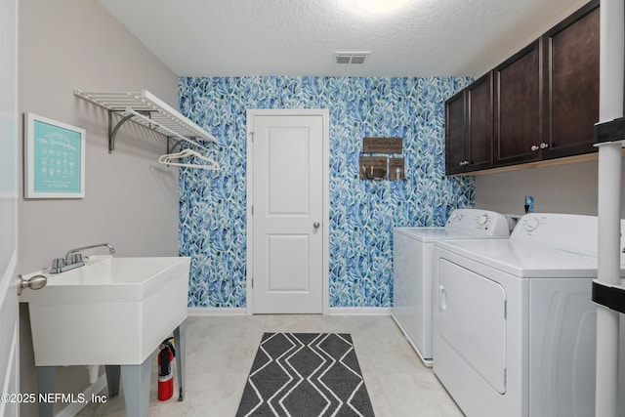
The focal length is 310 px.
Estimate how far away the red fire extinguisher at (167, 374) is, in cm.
186.2
